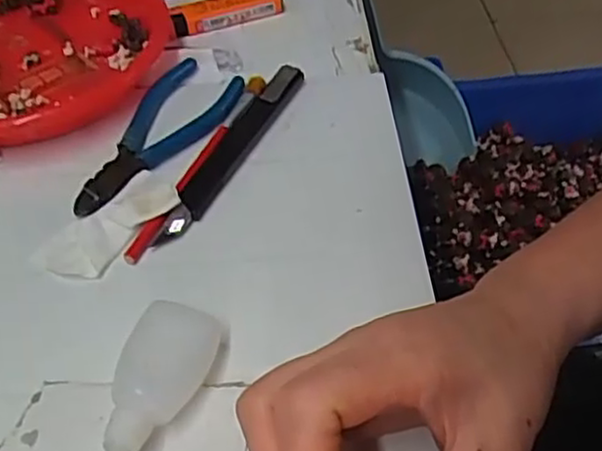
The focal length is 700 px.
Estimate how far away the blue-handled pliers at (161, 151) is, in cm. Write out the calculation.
Opposite edges: (73, 211), (241, 76)
True span parallel to the image plane ≈ 12.0 cm
Span in pixels = sqrt((241 - 73)^2 + (211 - 76)^2) = 216 px
Depth = focal length * true span / span in pixels = 700 * 12.0 / 216 = 38.9 cm
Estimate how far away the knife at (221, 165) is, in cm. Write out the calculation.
Opposite edges: (294, 67), (158, 244)
True span parallel to the image plane ≈ 12.0 cm
Span in pixels = sqrt((294 - 158)^2 + (244 - 67)^2) = 223 px
Depth = focal length * true span / span in pixels = 700 * 12.0 / 223 = 37.7 cm
